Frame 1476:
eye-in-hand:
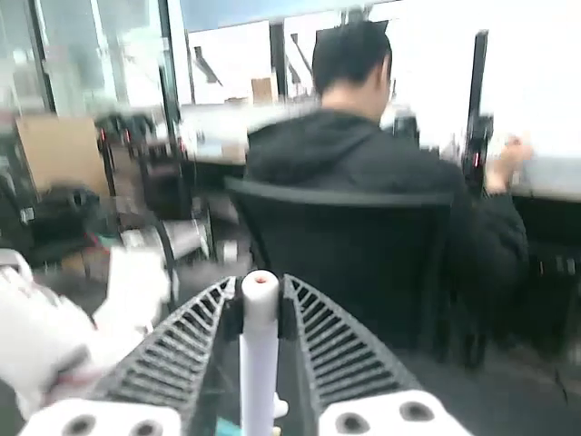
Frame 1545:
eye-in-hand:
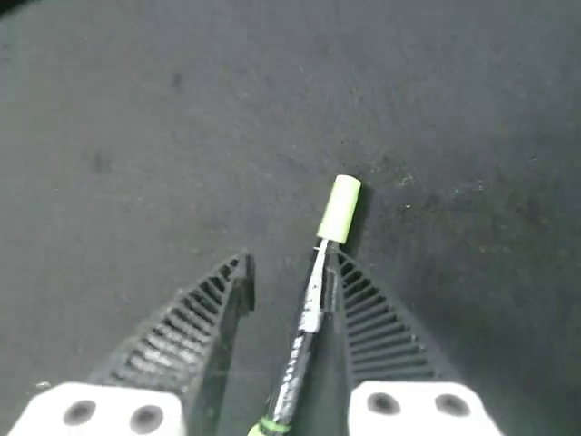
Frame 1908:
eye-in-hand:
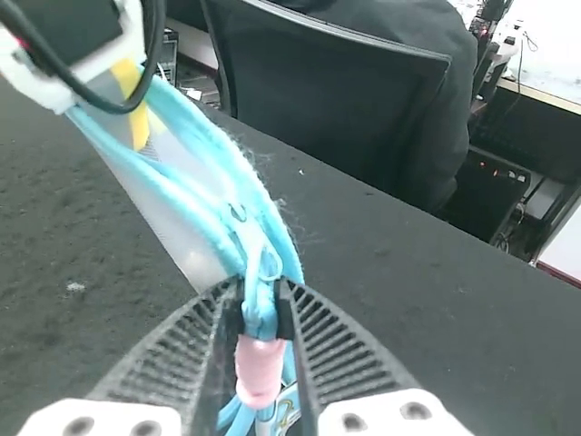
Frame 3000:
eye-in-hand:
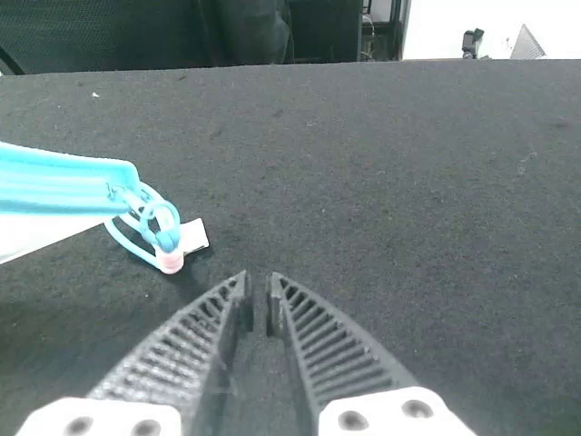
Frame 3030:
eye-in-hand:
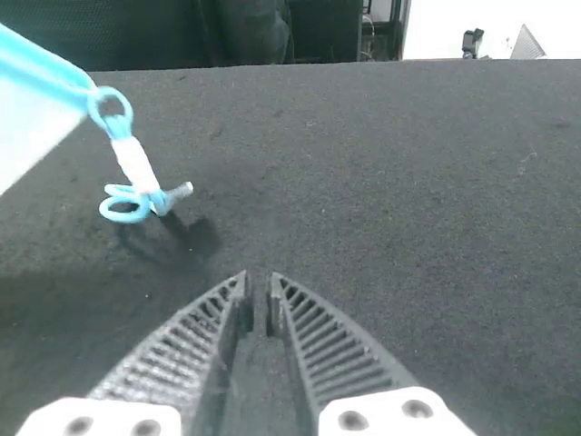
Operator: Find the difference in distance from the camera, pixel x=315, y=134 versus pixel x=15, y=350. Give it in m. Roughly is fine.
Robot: 0.1
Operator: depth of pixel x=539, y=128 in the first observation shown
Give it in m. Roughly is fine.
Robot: 1.5
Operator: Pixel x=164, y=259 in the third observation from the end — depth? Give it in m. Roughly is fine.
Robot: 0.3
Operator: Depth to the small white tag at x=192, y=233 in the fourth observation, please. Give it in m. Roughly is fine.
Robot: 0.3
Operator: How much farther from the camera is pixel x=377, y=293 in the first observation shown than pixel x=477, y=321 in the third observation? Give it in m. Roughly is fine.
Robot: 0.3
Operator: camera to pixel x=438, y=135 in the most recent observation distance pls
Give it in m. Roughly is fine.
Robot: 0.3
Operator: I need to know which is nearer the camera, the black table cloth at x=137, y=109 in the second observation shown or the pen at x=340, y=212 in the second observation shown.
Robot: pen
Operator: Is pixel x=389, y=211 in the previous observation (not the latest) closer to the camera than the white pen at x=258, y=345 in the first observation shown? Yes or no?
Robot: no
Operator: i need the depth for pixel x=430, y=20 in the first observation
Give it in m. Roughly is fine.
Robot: 1.6
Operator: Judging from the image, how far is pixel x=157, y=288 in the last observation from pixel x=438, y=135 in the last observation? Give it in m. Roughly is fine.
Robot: 0.2
